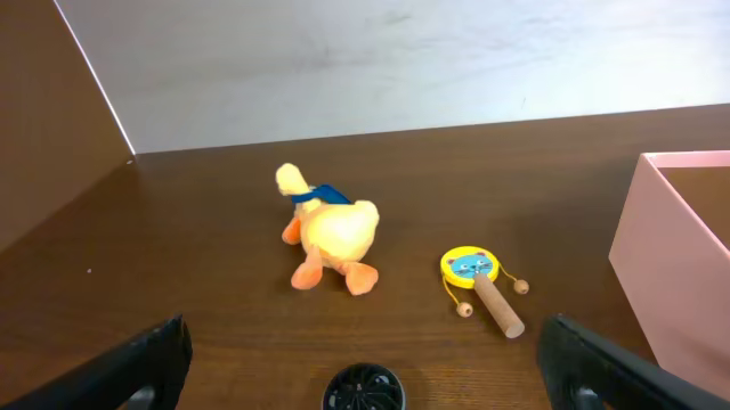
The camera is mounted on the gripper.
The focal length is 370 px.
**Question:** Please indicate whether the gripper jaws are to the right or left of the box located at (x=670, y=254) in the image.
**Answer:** left

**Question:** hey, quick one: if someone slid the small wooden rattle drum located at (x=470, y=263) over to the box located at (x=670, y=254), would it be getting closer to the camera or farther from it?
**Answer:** closer

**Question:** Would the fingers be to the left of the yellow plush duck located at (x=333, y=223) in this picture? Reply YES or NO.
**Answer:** NO

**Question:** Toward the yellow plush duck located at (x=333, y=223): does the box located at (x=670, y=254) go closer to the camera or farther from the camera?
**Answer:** farther

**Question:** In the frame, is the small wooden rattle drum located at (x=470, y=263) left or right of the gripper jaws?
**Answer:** right

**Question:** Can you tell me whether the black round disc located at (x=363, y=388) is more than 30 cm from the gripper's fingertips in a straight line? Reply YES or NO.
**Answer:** NO

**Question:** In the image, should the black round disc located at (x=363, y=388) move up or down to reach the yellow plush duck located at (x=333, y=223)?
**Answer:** up

